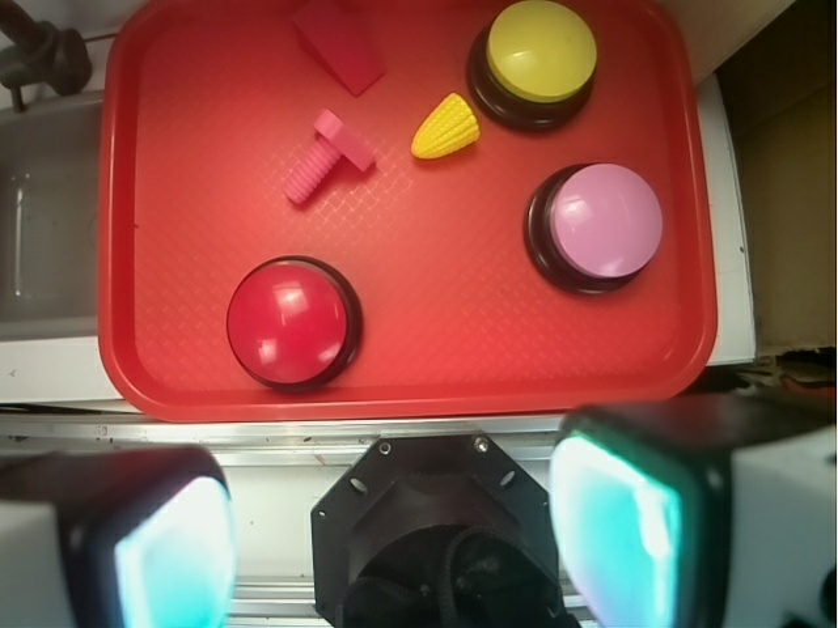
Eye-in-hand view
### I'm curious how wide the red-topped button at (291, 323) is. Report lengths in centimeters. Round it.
around 8 centimeters

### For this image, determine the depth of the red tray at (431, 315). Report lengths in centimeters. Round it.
around 29 centimeters

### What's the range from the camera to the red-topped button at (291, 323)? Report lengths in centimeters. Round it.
around 25 centimeters

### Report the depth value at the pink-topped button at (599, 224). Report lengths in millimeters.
around 261 millimeters

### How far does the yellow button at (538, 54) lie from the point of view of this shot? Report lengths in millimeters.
around 264 millimeters

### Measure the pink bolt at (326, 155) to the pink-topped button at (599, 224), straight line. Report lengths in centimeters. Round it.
around 17 centimeters

